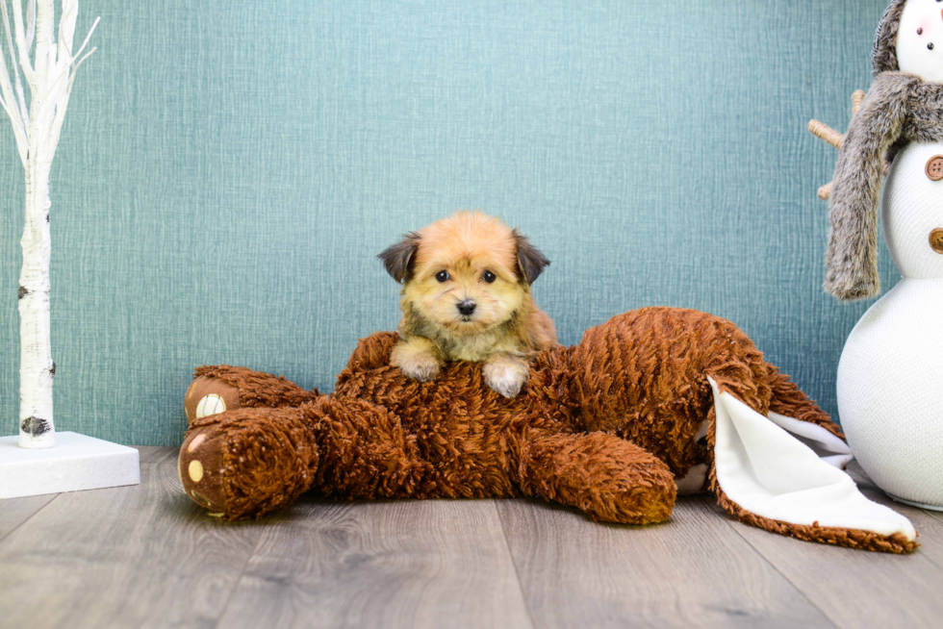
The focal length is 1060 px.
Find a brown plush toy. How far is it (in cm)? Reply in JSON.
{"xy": [543, 435], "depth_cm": 67.7}
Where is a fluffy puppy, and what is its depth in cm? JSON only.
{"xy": [469, 300], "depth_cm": 65.1}
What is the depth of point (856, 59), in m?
0.835
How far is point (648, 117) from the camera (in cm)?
82.7
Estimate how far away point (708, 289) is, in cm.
83.0
